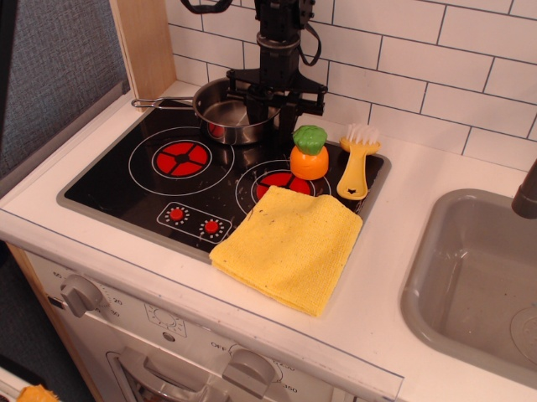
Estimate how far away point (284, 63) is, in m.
0.477
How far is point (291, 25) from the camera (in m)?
0.456
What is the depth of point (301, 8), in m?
0.443
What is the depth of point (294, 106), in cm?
50.2
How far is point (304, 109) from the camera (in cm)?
51.2
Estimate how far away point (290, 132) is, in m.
0.525
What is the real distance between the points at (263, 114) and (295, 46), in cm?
9.3
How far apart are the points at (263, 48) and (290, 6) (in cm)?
4.4
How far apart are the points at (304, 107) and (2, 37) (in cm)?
36.4
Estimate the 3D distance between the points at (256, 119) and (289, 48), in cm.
8.9
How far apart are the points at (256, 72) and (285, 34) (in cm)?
6.7
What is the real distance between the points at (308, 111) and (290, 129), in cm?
2.6
